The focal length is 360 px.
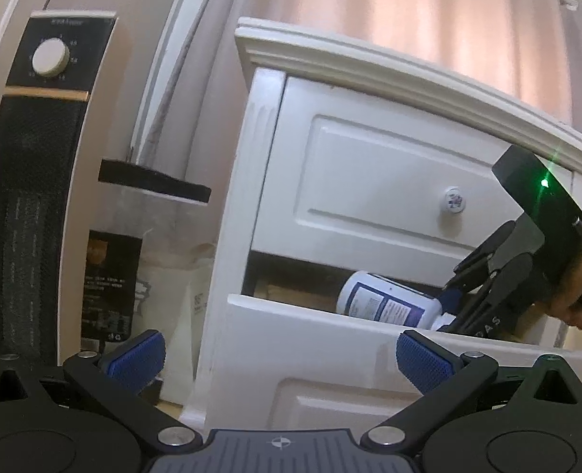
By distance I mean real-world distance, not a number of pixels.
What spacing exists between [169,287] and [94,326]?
5.19 inches

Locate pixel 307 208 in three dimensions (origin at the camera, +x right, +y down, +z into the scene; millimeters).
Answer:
(16, -28, 356)

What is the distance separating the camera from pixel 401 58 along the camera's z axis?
31.6cm

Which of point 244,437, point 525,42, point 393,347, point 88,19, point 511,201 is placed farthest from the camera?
point 525,42

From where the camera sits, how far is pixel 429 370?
10.9cm

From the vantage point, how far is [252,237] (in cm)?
35.2

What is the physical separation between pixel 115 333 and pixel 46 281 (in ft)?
0.707

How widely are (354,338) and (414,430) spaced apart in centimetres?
12.2

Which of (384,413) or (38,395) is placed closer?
(38,395)

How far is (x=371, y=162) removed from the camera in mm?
355

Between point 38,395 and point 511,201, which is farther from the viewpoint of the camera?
point 511,201

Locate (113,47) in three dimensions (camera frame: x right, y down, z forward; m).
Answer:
(-0.170, -0.185, 0.281)

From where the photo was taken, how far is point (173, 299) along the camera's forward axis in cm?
52.7

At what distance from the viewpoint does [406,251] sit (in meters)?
0.361

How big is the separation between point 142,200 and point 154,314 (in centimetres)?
18.2

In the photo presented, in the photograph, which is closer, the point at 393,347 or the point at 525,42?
the point at 393,347

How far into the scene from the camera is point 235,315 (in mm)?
181

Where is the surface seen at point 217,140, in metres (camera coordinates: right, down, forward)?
(-0.163, -0.215, 0.770)

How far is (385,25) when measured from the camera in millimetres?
813

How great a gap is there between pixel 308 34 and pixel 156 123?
570mm

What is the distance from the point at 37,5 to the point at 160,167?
0.486 m

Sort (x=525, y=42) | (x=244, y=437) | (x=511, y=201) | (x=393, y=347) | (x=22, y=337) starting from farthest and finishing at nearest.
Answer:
(x=525, y=42) → (x=511, y=201) → (x=22, y=337) → (x=393, y=347) → (x=244, y=437)

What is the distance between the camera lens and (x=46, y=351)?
0.943ft
